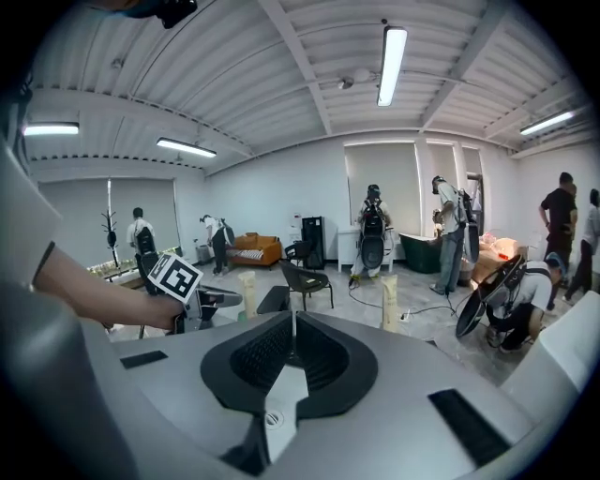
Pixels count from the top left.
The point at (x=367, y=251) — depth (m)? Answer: 2.036 m
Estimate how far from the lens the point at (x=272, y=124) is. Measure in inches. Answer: 84.1 in
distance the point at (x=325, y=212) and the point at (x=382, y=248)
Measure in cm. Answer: 136.9 cm
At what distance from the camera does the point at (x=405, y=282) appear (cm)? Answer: 182.4 cm
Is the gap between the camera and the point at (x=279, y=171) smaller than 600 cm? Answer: Yep
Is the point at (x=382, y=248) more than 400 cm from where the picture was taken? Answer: Nope
